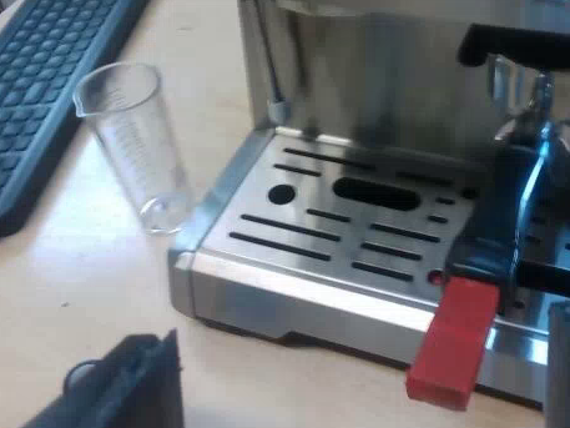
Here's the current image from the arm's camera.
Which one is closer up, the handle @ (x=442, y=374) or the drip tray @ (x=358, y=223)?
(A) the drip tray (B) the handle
B
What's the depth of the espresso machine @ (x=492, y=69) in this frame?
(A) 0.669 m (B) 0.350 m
B
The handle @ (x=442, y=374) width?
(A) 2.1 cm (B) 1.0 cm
A
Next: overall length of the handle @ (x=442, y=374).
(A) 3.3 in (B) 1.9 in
B
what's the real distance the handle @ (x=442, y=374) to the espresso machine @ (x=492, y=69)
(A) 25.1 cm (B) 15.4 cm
B
